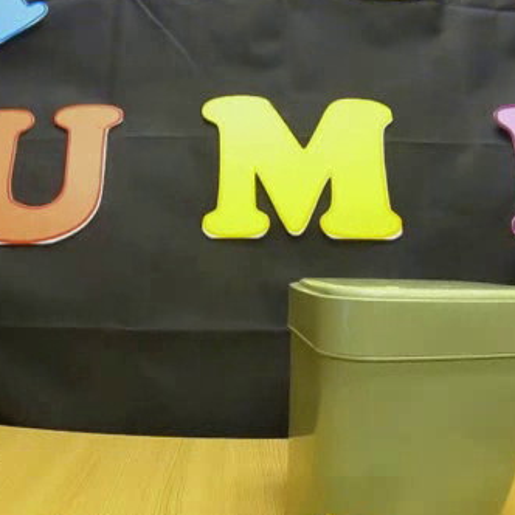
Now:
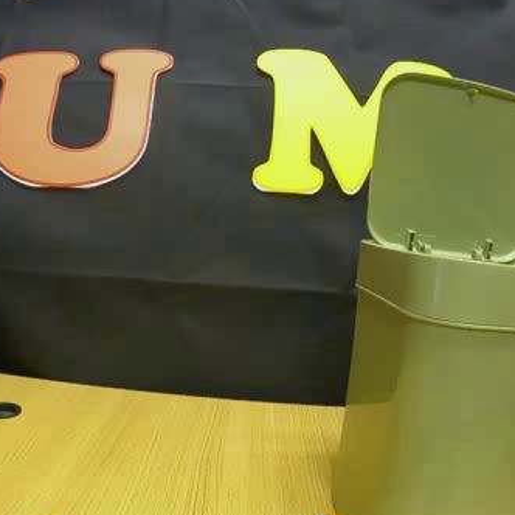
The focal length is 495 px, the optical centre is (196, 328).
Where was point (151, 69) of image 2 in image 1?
[102, 123]
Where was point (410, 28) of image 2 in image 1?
[348, 64]
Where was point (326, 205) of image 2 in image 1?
[273, 247]
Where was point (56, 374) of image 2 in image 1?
[26, 422]
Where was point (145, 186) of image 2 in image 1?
[100, 240]
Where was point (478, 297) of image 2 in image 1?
[384, 330]
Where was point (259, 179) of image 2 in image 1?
[208, 226]
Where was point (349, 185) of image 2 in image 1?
[294, 226]
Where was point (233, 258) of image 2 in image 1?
[187, 302]
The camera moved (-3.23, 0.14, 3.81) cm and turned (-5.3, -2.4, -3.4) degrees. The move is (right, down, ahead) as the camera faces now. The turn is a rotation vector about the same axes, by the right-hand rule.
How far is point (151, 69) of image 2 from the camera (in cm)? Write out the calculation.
Same point in image 1: (102, 123)
Lens distortion: too large to triangulate
Depth by eye ≈ 70.4 cm
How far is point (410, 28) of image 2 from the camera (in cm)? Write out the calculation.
Same point in image 1: (348, 64)
Lens distortion: too large to triangulate
Depth by eye ≈ 68.1 cm
